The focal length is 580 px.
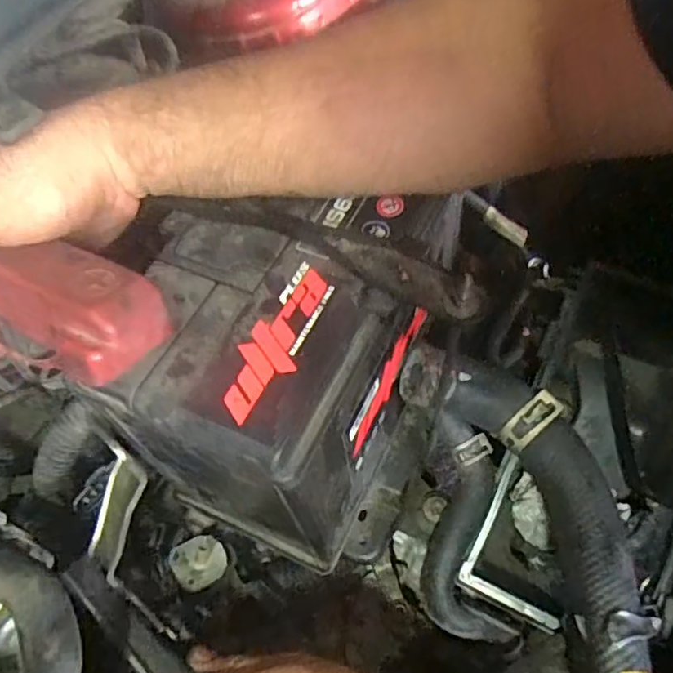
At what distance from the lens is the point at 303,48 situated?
26.5 centimetres

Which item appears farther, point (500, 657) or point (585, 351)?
point (585, 351)

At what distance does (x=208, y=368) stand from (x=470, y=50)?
0.186 metres

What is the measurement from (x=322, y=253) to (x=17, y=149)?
0.446ft

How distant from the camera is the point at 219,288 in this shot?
11.40 inches

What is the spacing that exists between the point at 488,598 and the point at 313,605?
0.612ft

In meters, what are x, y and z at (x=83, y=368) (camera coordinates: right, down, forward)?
(-0.099, 0.012, 0.237)

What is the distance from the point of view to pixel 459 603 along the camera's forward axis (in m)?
0.375

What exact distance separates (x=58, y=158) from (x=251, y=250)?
3.67 inches

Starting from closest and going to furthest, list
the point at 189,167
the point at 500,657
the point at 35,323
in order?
the point at 35,323, the point at 189,167, the point at 500,657

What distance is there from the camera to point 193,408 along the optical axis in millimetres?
253

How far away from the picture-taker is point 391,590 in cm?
48.6

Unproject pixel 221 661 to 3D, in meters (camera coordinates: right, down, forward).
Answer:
(-0.058, 0.167, 0.307)

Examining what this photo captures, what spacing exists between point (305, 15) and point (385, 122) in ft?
0.779

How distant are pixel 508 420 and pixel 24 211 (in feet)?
0.963

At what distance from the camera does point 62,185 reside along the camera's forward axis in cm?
25.2

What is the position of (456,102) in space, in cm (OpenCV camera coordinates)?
(5.6, -10.8, 26.1)

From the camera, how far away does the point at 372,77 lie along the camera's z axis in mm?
259

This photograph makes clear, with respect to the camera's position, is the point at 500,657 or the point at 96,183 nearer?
the point at 96,183

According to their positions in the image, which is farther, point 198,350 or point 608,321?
point 608,321

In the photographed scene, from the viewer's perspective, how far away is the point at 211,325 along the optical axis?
0.277 metres

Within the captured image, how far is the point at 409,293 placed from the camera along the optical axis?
27.6cm

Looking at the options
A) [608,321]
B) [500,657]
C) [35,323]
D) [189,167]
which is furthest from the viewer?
[608,321]
